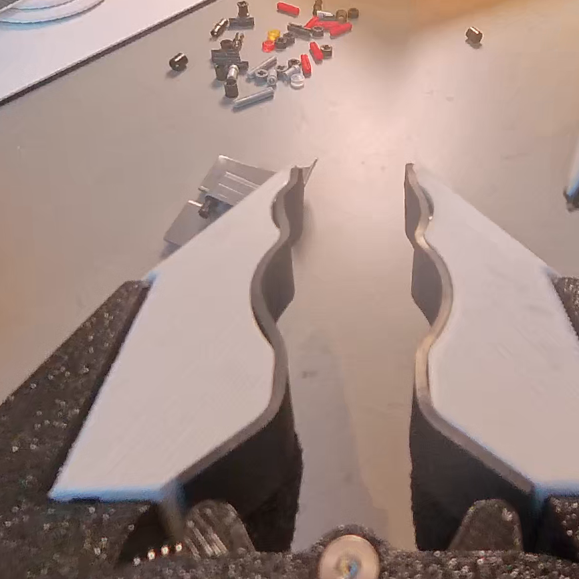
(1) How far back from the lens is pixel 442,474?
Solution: 3.0 in.
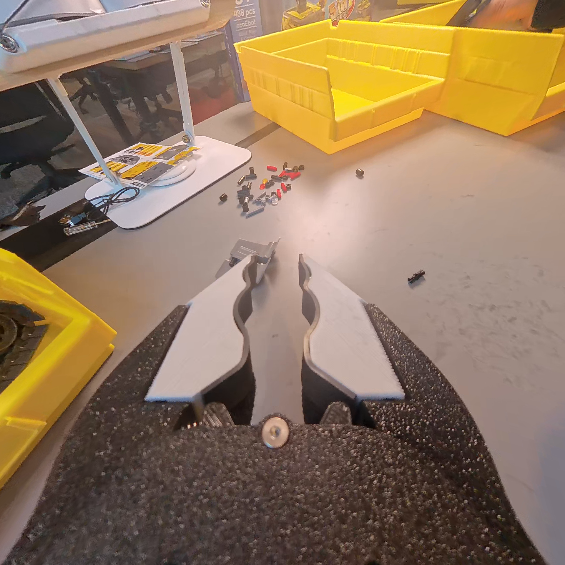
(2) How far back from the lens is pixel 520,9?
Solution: 12.9 in.
